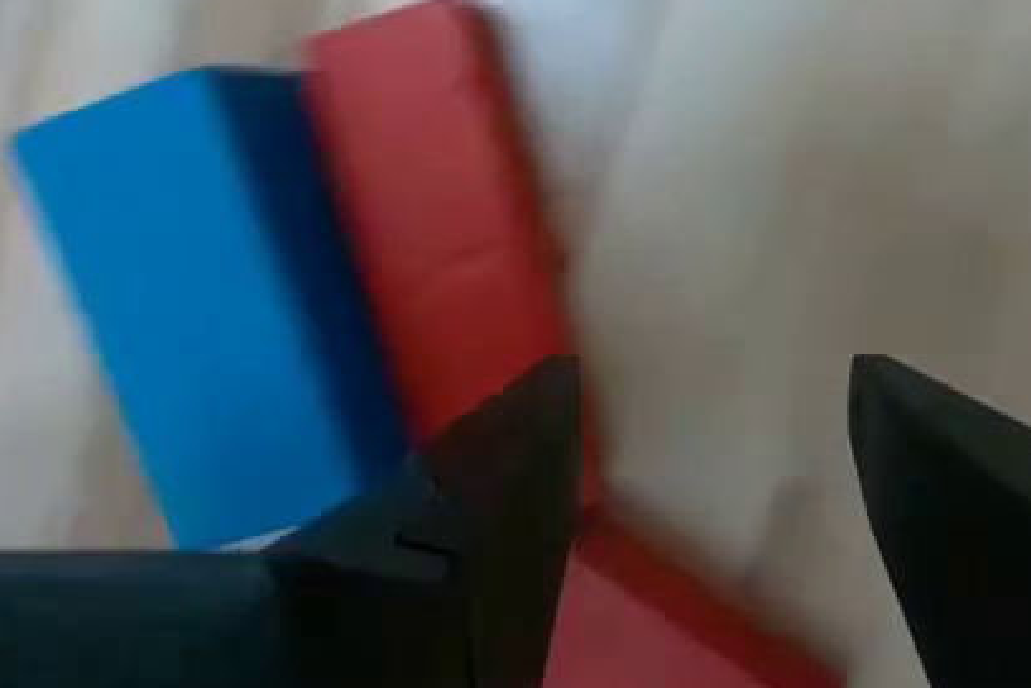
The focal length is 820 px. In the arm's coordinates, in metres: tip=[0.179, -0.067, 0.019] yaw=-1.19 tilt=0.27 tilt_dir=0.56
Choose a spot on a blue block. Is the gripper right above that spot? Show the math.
Blue block: pixel (198, 297)
Where the gripper would land: (702, 360)
Error right in the picture ≈ -0.063 m
Error up in the picture ≈ 0.015 m
Picture right, in the arm's axes = (cos(yaw), sin(yaw)) = (cos(-1.19), sin(-1.19)) = (0.372, -0.928)
Picture up, in the arm's axes = (-sin(yaw), cos(yaw)) = (0.928, 0.372)
Move = error right × picture right + error up × picture up = -0.063 × (0.372, -0.928) + 0.015 × (0.928, 0.372) = (-0.010, 0.064) m
Target = tip + move = (0.179, -0.067) + (-0.010, 0.064) = (0.169, -0.003) m
Distance to move = √((-0.010)² + 0.064²) = 0.065 m
Lined up (within 0.02 m)? 0.065 ≥ 0.02, so no
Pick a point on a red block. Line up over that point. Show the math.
Red block: pixel (435, 206)
Where the gripper would land: (702, 360)
Error right in the picture ≈ -0.038 m
Error up in the picture ≈ 0.025 m
Picture right, in the arm's axes = (cos(yaw), sin(yaw)) = (cos(-1.19), sin(-1.19)) = (0.372, -0.928)
Picture up, in the arm's axes = (-sin(yaw), cos(yaw)) = (0.928, 0.372)
Move = error right × picture right + error up × picture up = -0.038 × (0.372, -0.928) + 0.025 × (0.928, 0.372) = (0.009, 0.045) m
Target = tip + move = (0.179, -0.067) + (0.009, 0.045) = (0.188, -0.022) m
Distance to move = √(0.009² + 0.045²) = 0.046 m
Lined up before the move (within 0.02 m)? 0.046 ≥ 0.02, so no
